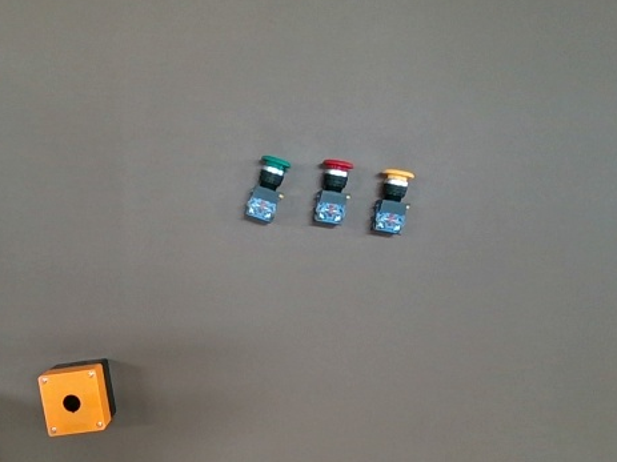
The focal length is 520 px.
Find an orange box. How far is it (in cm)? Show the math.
Location: (75, 390)
Opposite edges: (72, 364), (81, 431)
Size in pixels = √((81 − 72)² + (431 − 364)²) = 68 px
True size ≈ 8.4 cm
Distance from the camera = focal length × true size ÷ size in pixels = 520 × 8.4 ÷ 68 = 64.2 cm
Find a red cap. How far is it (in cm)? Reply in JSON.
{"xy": [333, 164], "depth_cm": 63.6}
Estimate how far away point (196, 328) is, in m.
0.687
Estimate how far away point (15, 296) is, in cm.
68.0
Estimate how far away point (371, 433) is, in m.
0.707
